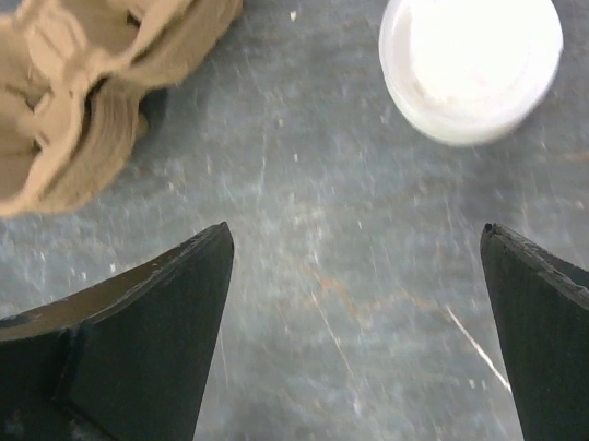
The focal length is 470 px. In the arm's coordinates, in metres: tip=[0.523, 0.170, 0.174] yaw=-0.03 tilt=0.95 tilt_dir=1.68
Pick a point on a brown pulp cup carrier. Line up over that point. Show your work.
Brown pulp cup carrier: at (126, 12)
Going straight down, the gripper lands at: (407, 218)
Gap right in the picture ≈ -0.172 m
Gap up in the picture ≈ 0.131 m
Picture right, in the arm's axes = (cos(yaw), sin(yaw)) = (cos(-0.03), sin(-0.03)) = (1.000, -0.030)
Picture up, in the arm's axes = (-sin(yaw), cos(yaw)) = (0.030, 1.000)
Move = gap right × picture right + gap up × picture up = -0.172 × (1.000, -0.030) + 0.131 × (0.030, 1.000) = (-0.168, 0.136) m
New position = tip + move = (0.523, 0.170) + (-0.168, 0.136) = (0.355, 0.306) m
Distance to move = √((-0.168)² + 0.136²) = 0.216 m
Already lined up (within 0.02 m)? 0.216 ≥ 0.02, so no
